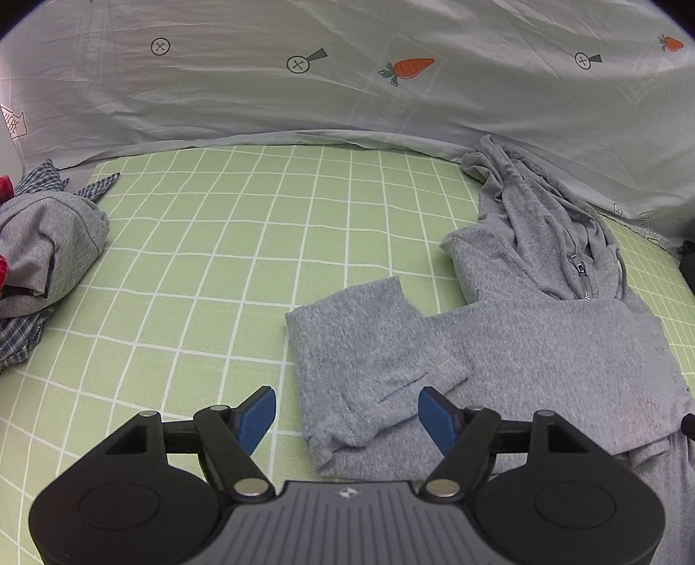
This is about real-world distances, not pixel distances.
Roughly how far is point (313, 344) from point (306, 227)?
0.419 ft

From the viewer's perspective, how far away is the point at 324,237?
28.0cm

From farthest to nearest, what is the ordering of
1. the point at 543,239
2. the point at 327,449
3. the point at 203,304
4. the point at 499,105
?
the point at 499,105
the point at 543,239
the point at 203,304
the point at 327,449

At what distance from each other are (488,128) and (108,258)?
1.630 ft

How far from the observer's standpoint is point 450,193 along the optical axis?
0.36 m

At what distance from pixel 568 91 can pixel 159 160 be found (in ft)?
1.89

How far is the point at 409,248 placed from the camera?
0.29 meters

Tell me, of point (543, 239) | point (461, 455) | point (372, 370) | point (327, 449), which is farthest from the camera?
point (543, 239)

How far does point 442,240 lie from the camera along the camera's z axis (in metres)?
0.30

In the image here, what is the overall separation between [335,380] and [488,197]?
0.31 meters

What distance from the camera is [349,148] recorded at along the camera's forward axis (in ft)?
1.29

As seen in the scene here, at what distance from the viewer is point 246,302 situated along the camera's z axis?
23.1 centimetres

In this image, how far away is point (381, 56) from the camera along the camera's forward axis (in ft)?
0.99

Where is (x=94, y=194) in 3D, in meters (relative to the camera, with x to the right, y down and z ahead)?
(-0.312, -0.152, 0.289)

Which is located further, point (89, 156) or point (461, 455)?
point (89, 156)

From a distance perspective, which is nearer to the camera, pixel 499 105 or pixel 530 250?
pixel 530 250

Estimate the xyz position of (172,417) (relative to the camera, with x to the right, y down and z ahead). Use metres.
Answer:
(-0.109, 0.062, 0.174)

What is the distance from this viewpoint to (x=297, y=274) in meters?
0.25

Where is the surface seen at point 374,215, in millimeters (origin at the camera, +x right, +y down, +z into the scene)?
(27, -100, 308)

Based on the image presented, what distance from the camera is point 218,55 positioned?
0.910 feet

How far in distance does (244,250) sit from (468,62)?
0.36m

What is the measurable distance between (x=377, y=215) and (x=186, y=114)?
0.31 m

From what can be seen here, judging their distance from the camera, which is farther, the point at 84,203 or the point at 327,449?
the point at 84,203
